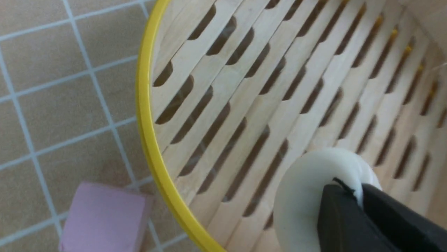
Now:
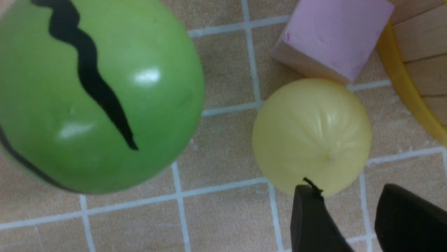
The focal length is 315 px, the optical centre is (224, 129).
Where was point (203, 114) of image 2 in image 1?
out of view
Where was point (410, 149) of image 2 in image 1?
out of view
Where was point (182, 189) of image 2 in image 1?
out of view
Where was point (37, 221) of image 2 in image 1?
out of view
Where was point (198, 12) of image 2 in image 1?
[5, 220]
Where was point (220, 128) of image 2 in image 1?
out of view
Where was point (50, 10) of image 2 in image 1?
out of view
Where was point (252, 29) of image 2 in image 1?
[56, 222]
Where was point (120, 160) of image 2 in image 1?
out of view
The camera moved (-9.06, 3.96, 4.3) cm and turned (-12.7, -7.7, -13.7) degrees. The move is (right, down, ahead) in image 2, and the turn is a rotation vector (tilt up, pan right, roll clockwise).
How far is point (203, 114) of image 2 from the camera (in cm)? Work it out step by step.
In image 1: out of view, so can't triangulate
Estimated depth: about 16.0 cm
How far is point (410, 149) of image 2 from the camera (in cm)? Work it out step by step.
In image 1: out of view, so can't triangulate
Estimated depth: about 16.8 cm
